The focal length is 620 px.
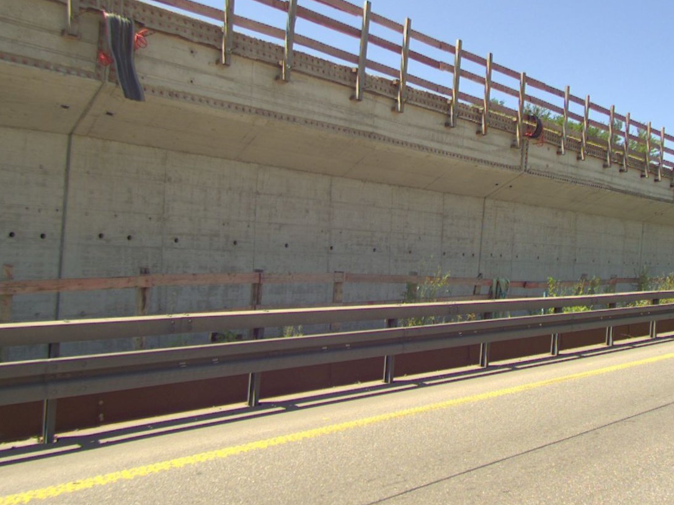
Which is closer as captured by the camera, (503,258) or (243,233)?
(243,233)

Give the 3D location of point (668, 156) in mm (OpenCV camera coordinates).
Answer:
(10822, -3022, 20150)

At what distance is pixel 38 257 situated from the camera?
8.57m

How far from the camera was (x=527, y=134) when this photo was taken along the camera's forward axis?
1463 centimetres

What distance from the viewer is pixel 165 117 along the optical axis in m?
9.05

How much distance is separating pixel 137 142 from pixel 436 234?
7.33 metres

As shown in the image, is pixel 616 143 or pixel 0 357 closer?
pixel 0 357

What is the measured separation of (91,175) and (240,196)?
2.57 metres

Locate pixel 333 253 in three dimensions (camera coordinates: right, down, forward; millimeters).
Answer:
(-75, 21, 12150)

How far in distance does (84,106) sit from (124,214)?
5.48 ft

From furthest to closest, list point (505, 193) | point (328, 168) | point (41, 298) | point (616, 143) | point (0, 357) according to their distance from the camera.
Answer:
point (616, 143) > point (505, 193) > point (328, 168) > point (41, 298) > point (0, 357)

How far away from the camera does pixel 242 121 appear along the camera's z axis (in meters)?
9.68

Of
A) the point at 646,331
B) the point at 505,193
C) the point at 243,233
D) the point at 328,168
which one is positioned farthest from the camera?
the point at 505,193

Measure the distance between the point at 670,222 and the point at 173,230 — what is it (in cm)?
2069

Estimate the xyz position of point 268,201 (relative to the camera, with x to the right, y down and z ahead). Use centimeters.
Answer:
(-124, -88, 1110)

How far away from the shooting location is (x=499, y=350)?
10225mm

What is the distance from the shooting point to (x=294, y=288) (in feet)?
37.9

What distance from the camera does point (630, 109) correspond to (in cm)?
1806

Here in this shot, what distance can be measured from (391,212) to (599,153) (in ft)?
24.8

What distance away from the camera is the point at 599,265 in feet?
65.0

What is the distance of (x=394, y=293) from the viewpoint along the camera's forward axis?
13.4 meters

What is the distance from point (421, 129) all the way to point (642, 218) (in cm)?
1330

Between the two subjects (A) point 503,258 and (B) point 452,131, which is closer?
(B) point 452,131
